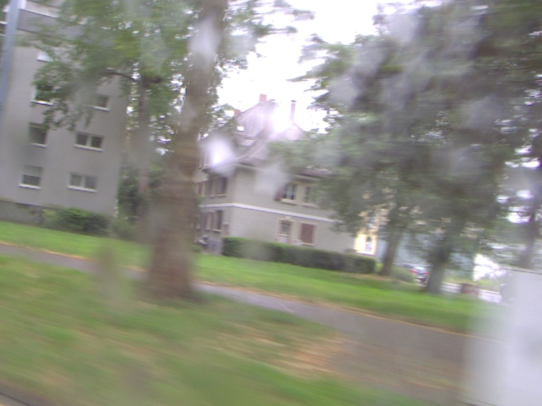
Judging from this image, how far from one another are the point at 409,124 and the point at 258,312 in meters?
7.14

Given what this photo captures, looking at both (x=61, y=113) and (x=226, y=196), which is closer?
(x=61, y=113)

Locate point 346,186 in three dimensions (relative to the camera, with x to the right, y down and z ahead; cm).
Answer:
(330, -70, 2375)

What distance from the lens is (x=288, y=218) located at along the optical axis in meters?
40.6

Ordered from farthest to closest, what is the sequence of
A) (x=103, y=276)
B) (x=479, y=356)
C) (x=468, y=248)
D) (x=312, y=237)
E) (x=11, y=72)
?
(x=312, y=237), (x=11, y=72), (x=468, y=248), (x=103, y=276), (x=479, y=356)

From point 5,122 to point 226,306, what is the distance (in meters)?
30.8

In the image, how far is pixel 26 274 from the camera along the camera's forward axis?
340 inches

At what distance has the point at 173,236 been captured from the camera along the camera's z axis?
7505 millimetres

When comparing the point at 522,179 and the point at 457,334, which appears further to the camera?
the point at 522,179

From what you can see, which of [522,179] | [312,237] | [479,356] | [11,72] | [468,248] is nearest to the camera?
[479,356]

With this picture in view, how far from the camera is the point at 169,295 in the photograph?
24.4ft

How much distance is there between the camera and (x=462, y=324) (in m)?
10.3

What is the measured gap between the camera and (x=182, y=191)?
7.49 metres

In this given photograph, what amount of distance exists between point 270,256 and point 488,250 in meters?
16.3

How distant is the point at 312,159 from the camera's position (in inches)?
870

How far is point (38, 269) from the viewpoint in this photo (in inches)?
378

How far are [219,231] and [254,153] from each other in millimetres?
6641

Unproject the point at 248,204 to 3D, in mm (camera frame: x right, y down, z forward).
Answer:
(-1780, 151, 39710)

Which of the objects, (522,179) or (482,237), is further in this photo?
(482,237)

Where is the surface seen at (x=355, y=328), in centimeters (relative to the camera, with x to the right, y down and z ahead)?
(138, 201, 872)

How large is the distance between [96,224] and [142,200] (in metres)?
5.27

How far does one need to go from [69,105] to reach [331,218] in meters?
19.0

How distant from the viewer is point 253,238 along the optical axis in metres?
39.9
